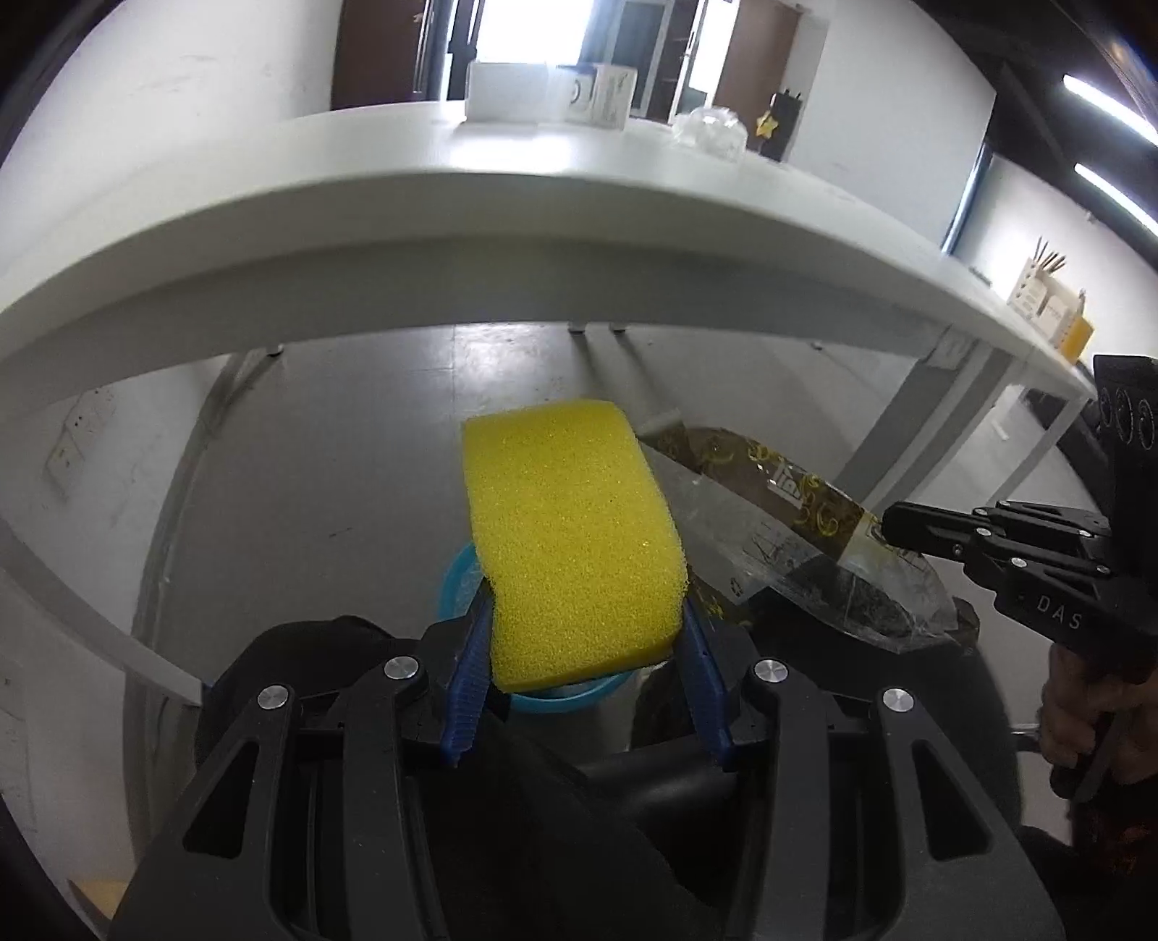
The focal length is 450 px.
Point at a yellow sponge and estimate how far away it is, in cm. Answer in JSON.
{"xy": [577, 543], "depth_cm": 11.5}
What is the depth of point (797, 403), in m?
1.375
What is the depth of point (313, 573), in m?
0.708
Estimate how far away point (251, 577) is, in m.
0.664
